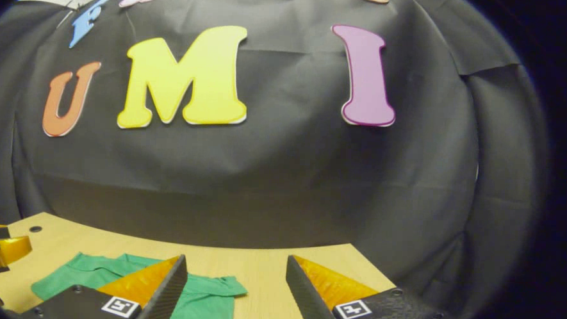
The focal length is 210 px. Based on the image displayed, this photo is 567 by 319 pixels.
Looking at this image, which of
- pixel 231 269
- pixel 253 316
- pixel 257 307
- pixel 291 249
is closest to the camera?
pixel 253 316

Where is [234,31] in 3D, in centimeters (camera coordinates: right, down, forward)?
(-10.7, -39.2, 43.7)

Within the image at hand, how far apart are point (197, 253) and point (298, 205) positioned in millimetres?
286

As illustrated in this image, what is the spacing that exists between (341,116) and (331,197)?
21.0 cm

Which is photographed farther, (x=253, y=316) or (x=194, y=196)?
(x=194, y=196)

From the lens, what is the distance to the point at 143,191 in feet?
1.34

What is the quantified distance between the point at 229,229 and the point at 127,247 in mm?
287

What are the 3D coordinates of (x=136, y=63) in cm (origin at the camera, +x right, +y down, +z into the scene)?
(-39.8, -33.1, 41.1)

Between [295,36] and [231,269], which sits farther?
[295,36]

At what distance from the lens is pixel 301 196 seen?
1.514ft

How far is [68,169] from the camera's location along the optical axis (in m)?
0.36

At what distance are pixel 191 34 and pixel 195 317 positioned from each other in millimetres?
735

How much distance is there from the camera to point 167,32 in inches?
16.59

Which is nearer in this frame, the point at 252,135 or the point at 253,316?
the point at 253,316

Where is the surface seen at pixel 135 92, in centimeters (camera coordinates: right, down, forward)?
(-37.7, -21.3, 41.0)

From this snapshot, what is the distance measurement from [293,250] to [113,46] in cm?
93.0

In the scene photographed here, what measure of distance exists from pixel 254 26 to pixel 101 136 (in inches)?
21.53

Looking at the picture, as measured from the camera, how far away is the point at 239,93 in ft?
1.42

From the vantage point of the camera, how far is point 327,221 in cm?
48.7

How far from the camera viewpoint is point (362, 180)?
470 mm

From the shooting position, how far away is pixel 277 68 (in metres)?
0.44

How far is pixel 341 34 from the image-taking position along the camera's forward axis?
16.21 inches

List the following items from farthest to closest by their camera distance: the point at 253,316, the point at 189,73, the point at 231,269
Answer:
the point at 189,73
the point at 231,269
the point at 253,316
